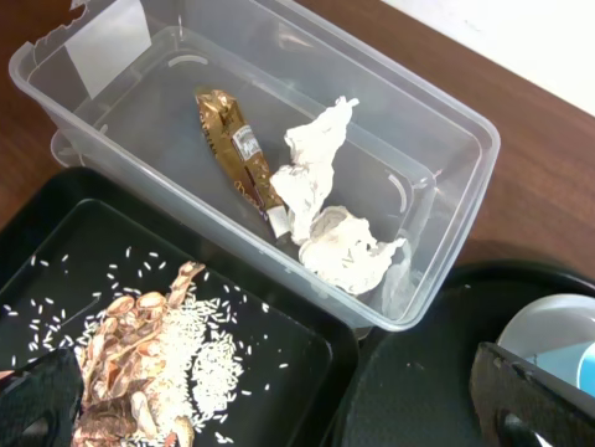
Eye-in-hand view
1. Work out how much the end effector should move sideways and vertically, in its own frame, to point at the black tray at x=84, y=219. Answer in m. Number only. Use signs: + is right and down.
(-0.162, 0.072)
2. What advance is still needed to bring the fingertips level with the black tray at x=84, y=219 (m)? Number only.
0.232
